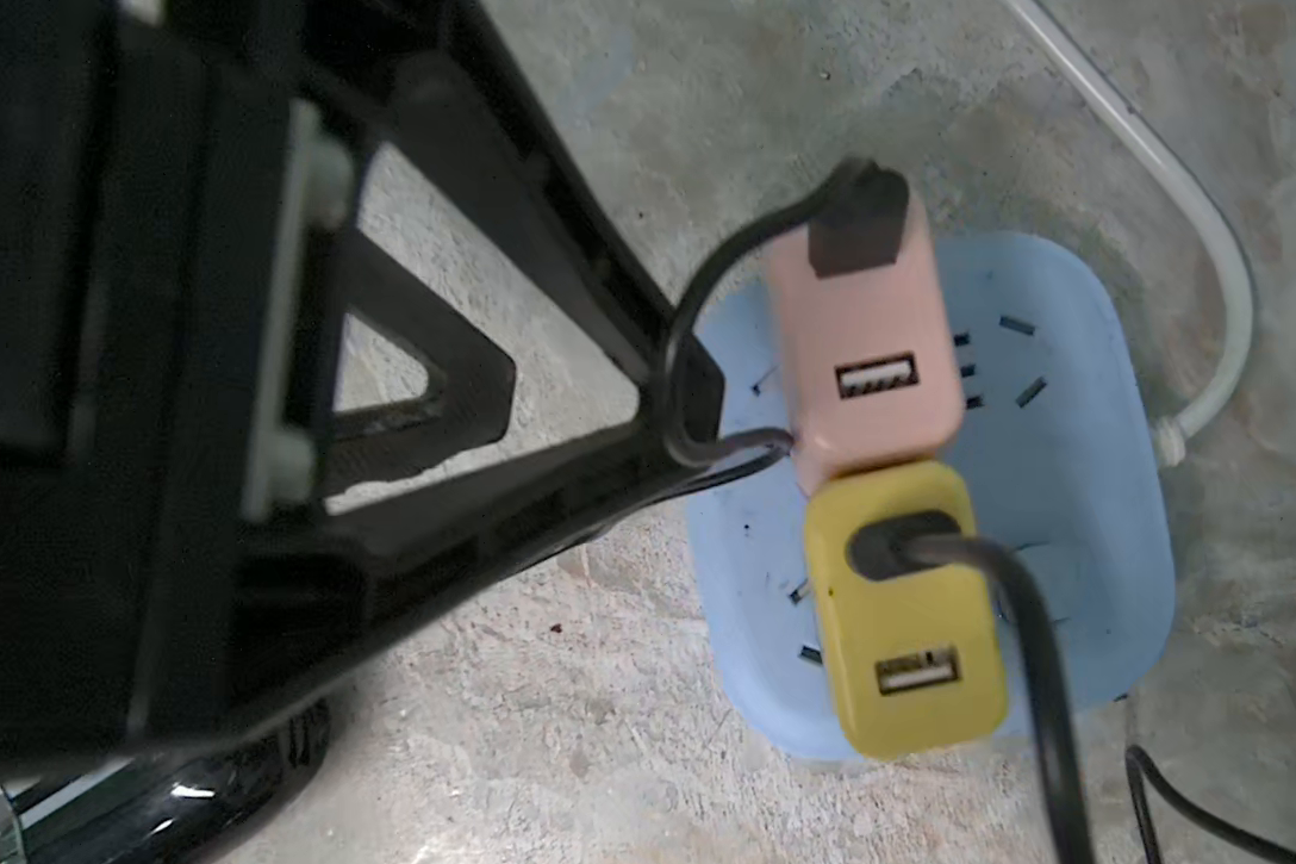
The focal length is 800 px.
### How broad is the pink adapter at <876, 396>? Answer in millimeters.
25 mm.

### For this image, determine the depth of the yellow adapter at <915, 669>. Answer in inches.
4.7 in.

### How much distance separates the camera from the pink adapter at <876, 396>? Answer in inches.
4.7 in.

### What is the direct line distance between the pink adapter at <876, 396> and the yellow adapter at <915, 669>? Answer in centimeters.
3.8 cm.

